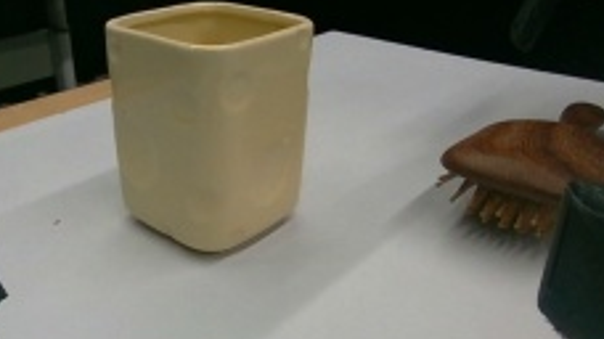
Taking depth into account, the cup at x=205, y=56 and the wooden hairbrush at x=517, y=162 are 176 millimeters apart.
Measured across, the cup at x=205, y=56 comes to 97 millimeters.
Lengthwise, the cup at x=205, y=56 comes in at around 137 millimeters.
